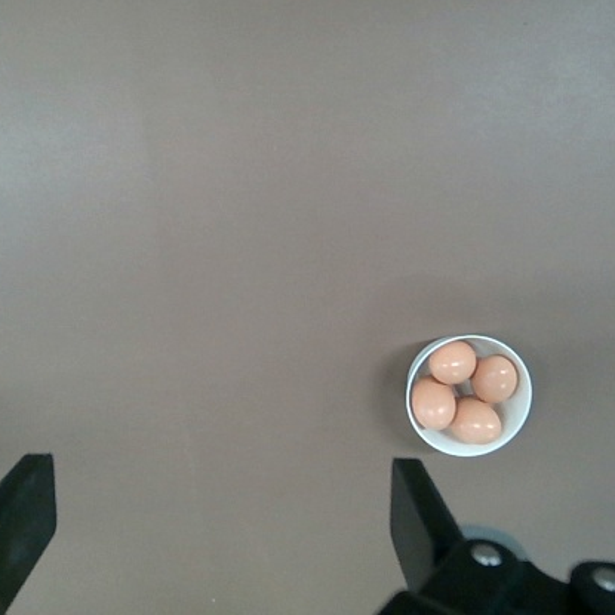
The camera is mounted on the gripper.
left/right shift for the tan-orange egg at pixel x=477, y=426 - right by 20.9 cm
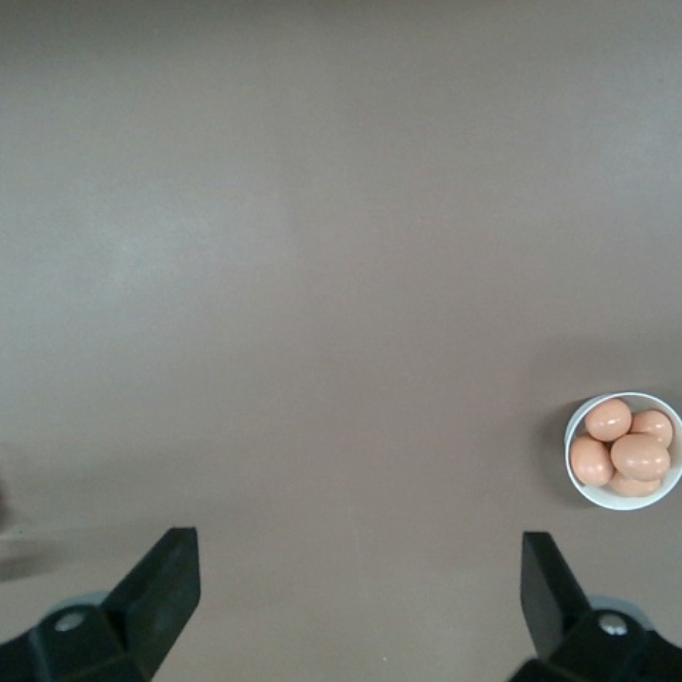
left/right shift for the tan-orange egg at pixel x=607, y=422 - right by 20.9 cm
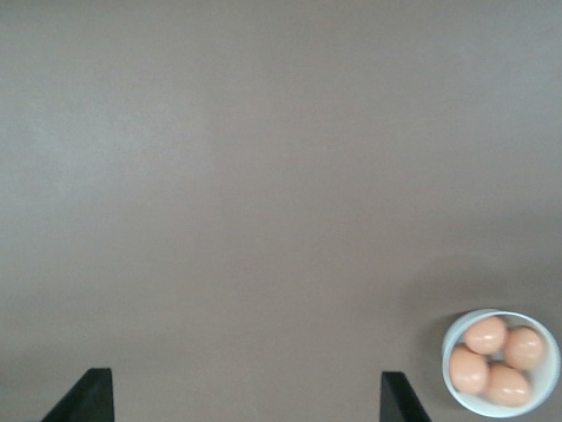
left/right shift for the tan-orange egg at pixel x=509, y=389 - right by 25.2 cm
